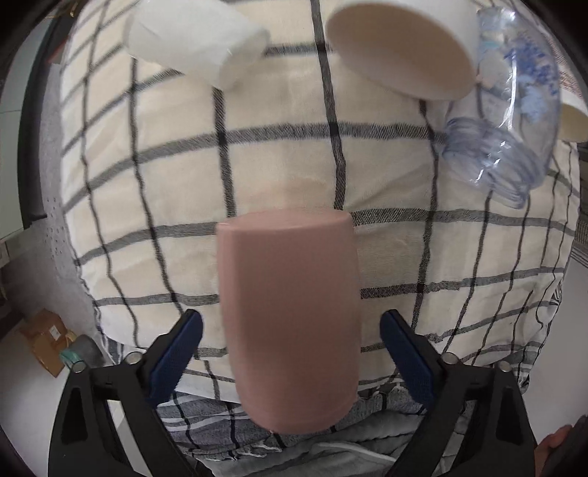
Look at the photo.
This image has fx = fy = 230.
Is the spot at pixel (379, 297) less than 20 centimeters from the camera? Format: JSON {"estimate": true}
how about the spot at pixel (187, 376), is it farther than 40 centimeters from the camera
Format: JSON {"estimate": false}
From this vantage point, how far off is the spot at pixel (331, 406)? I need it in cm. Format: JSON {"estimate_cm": 8.7}
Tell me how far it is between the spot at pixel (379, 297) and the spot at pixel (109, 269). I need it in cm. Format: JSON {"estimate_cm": 21.4}
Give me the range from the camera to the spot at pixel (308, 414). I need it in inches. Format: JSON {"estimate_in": 3.3}
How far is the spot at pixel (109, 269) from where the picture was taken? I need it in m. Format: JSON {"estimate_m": 0.146}
